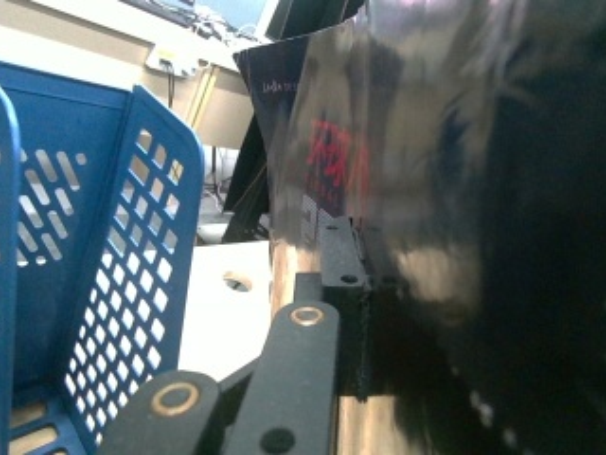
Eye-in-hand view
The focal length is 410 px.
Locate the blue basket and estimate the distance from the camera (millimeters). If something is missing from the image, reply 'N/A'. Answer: <61, 247>, 285 mm
